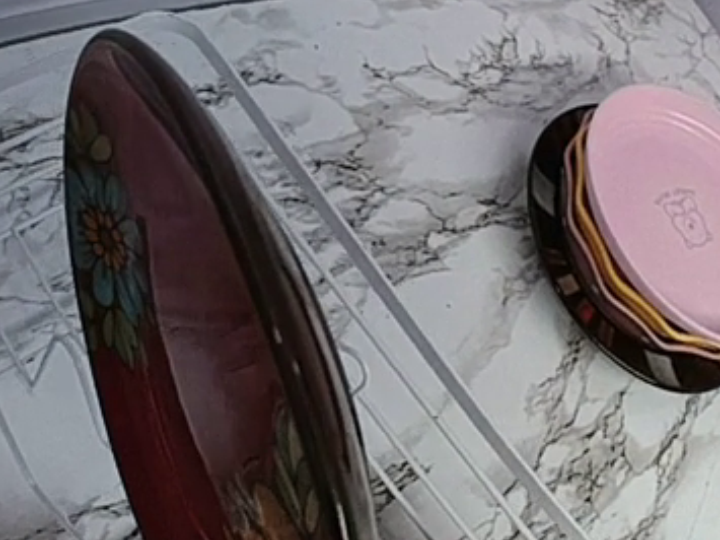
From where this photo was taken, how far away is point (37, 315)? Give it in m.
0.314 m

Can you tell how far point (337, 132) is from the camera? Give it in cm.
41.9 cm

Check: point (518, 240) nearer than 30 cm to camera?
nope

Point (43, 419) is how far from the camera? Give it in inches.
11.7 in

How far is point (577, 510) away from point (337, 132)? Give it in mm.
271 mm

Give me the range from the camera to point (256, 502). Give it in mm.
121 mm

